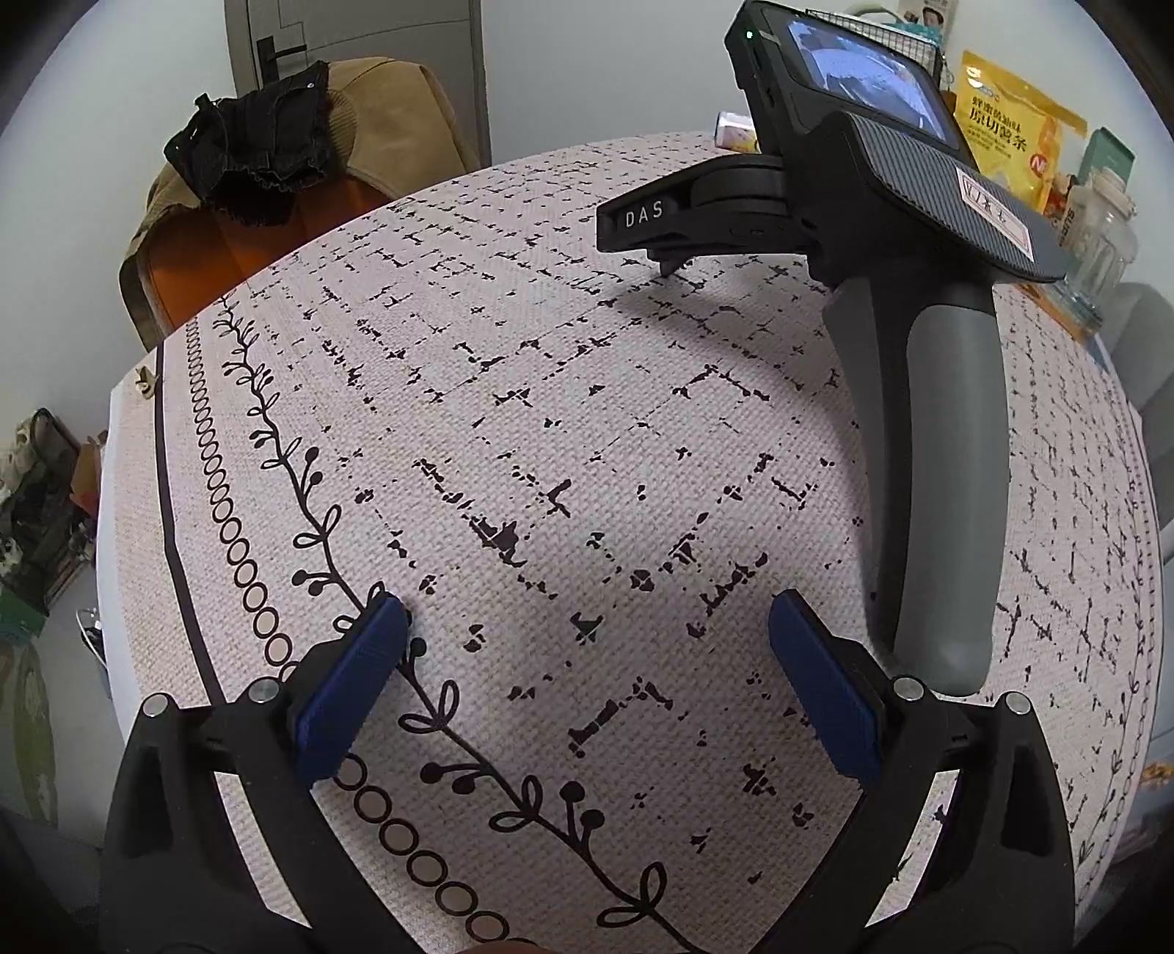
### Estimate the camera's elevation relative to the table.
roughly 118 mm

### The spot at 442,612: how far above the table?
roughly 0 mm

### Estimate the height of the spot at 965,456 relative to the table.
roughly 60 mm

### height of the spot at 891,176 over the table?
roughly 105 mm

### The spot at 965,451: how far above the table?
roughly 61 mm

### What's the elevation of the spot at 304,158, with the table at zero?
roughly 38 mm

